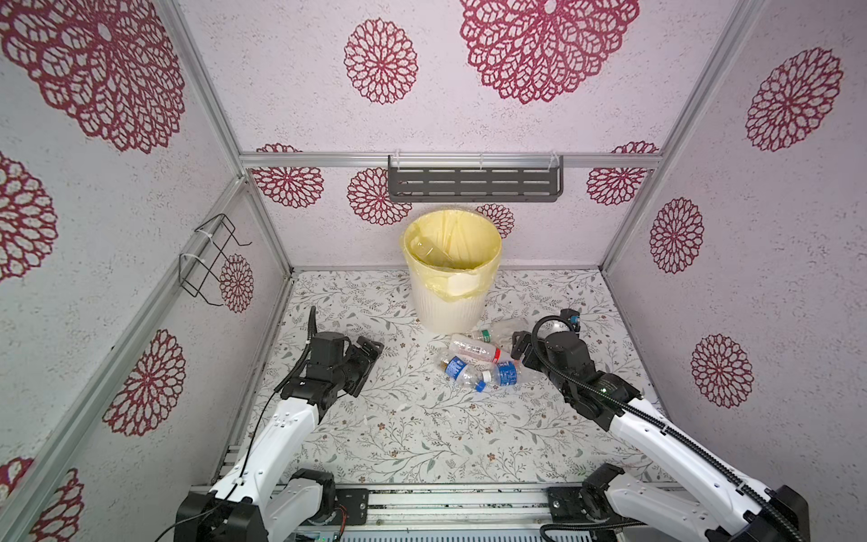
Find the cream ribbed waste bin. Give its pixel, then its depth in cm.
(428, 309), 110.8 cm
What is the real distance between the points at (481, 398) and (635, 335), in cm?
58.8
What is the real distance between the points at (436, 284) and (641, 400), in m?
0.497
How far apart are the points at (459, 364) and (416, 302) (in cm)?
25.5
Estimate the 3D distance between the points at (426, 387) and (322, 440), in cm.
29.8
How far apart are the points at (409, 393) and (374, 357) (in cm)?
22.9
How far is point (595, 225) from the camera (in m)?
1.140
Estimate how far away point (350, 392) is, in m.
0.765
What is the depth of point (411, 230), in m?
0.940
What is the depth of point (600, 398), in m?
0.537
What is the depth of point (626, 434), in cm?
51.6
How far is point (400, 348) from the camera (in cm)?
102.1
